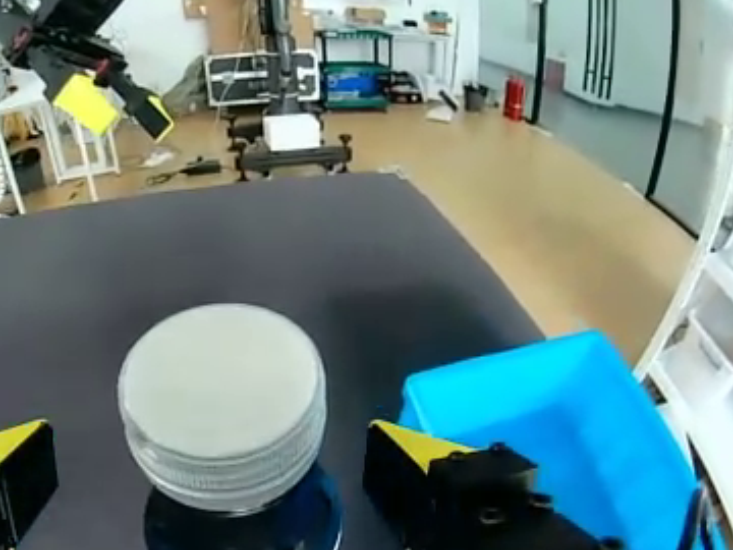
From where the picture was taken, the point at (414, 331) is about 38 cm away.
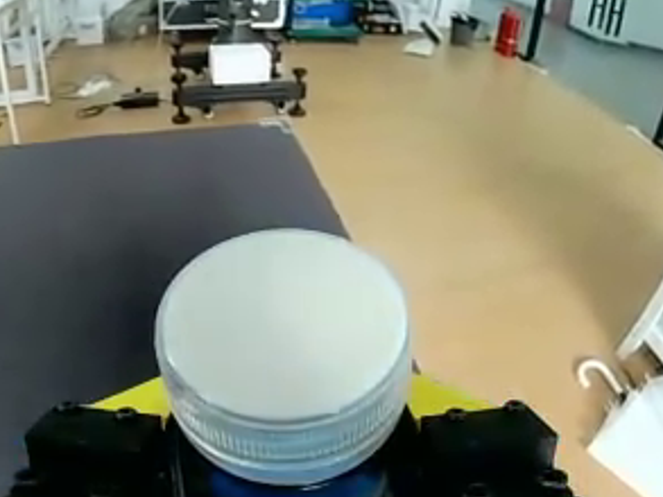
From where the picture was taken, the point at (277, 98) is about 229 cm away.
